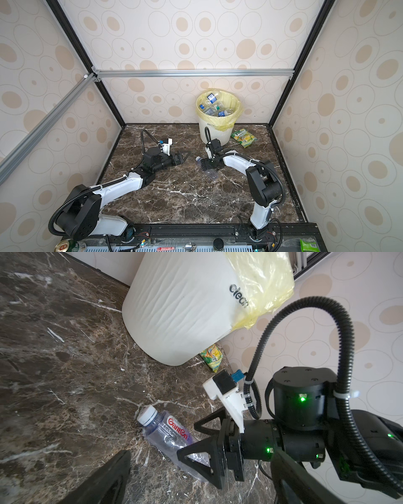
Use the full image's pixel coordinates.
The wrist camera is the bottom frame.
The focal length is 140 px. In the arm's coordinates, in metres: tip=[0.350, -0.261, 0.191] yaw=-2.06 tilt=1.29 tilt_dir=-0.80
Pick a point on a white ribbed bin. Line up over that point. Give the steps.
White ribbed bin: at (178, 313)
Going straight down, the gripper lands at: (100, 482)
Gap right in the picture ≈ -0.008 m, after correcting for the viewing angle (in raw pixels, the point is right of the landing spot)
Gap up in the picture ≈ 0.227 m
Picture right, in the arm's axes = (cos(yaw), sin(yaw)) = (cos(-2.06), sin(-2.06)) = (-0.470, -0.883)
Picture up, in the arm's axes = (-sin(yaw), cos(yaw)) = (0.883, -0.470)
Move = gap right × picture right + gap up × picture up = -0.008 × (-0.470, -0.883) + 0.227 × (0.883, -0.470) = (0.204, -0.100) m
Goal = tip + move = (0.350, -0.261) + (0.204, -0.100) = (0.554, -0.361) m
Length of the move = √(0.204² + (-0.100)²) = 0.227 m
Already lined up (within 0.02 m)? 0.227 ≥ 0.02, so no
